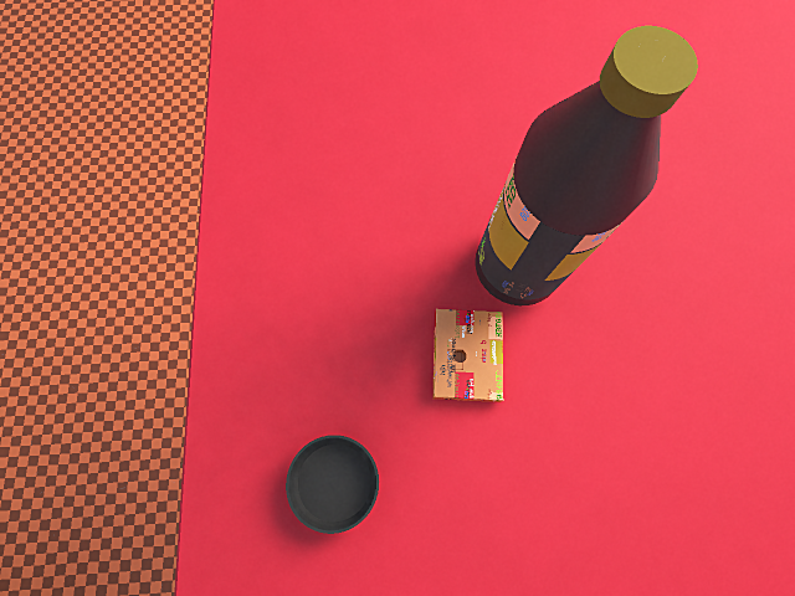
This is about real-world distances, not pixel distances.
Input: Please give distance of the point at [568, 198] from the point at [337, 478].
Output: 218mm.
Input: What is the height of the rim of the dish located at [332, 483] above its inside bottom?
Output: 12mm.
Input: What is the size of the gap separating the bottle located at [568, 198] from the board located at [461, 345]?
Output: 11mm.
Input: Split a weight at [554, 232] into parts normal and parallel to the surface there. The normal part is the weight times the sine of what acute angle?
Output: 0 degrees.
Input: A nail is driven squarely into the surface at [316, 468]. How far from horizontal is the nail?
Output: 90 degrees.
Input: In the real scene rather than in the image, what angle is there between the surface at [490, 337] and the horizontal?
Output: 0 degrees.
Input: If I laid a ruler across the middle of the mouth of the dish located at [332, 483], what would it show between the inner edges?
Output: 53mm.
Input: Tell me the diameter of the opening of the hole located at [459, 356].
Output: 9mm.
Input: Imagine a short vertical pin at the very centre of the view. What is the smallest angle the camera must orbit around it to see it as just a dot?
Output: 17 degrees.
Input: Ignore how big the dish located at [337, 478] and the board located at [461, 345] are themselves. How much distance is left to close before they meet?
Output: 54mm.
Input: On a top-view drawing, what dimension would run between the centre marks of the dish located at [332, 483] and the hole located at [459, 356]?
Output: 114mm.
